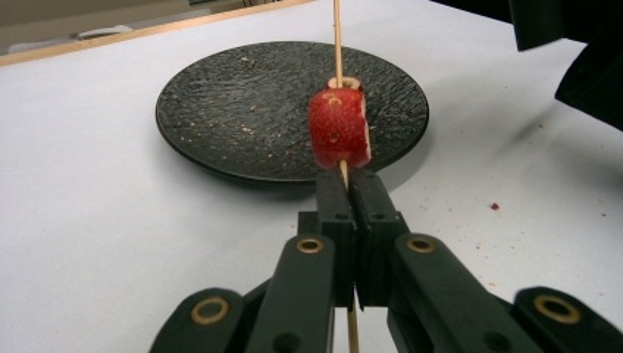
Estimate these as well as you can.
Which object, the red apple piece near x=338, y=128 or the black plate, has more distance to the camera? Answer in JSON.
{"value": "black plate"}
